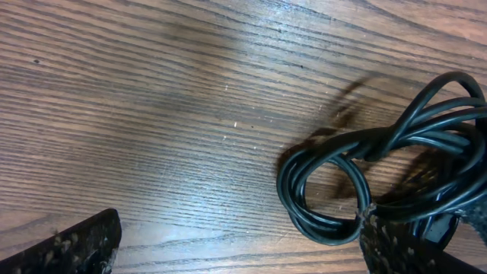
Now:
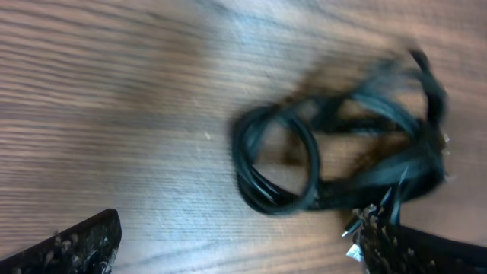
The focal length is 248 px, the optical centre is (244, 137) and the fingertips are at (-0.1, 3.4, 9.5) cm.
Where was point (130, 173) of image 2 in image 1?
[153, 153]
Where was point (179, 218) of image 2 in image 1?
[198, 204]
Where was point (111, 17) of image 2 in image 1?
out of view
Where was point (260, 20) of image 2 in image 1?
[300, 7]
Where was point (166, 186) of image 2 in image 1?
[188, 171]
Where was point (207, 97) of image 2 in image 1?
[238, 82]
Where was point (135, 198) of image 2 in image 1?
[156, 179]
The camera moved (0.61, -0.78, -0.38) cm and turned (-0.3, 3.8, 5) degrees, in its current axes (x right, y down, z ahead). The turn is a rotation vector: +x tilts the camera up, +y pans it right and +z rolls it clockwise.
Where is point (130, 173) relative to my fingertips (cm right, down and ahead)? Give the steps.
Match in image 1: (153, 153)
Lens distortion: small
With the camera's turn undone = (153, 153) rotated by (0.3, -3.8, -5) degrees = (136, 161)
Shift in y = 161 - 173 = -12 px
Pixels from centre = 161 - 137 = 24 px
Depth = (focal length * move down - pixels from centre * move ahead) / shift = (248 * (-0.78) - 24 * (-0.38)) / (-12) = (-193.44 - (-9.12)) / (-12) = -184.32 / (-12) = 15.4 cm
Right of the camera = (x - centre x) * depth / focal length = (130 - 244) * 15.4 / 248 = -7.1 cm
Down from the camera = (y - centre y) * depth / focal length = (173 - 137) * 15.4 / 248 = 2.2 cm
From the fingertips = (right, down, depth) - fingertips = (-7.1, 2.2, 15.4) - (-0.1, 3.4, 9.5) = (-7.0, -1.2, 5.9) cm
Between the fingers? no
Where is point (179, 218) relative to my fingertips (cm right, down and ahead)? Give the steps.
Match in image 1: (198, 204)
Lens distortion: small
With the camera's turn undone = (198, 204) rotated by (0.3, -3.8, -5) degrees = (187, 208)
Shift in y = 208 - 218 = -10 px
Pixels from centre = 208 - 137 = 71 px
Depth = (focal length * move down - pixels from centre * move ahead) / shift = (248 * (-0.78) - 71 * (-0.38)) / (-10) = (-193.44 - (-26.98)) / (-10) = -166.46 / (-10) = 16.6 cm
Right of the camera = (x - centre x) * depth / focal length = (179 - 244) * 16.6 / 248 = -4.4 cm
Down from the camera = (y - centre y) * depth / focal length = (218 - 137) * 16.6 / 248 = 5.4 cm
From the fingertips = (right, down, depth) - fingertips = (-4.4, 5.4, 16.6) - (-0.1, 3.4, 9.5) = (-4.3, 2.0, 7.1) cm
Between the fingers? no
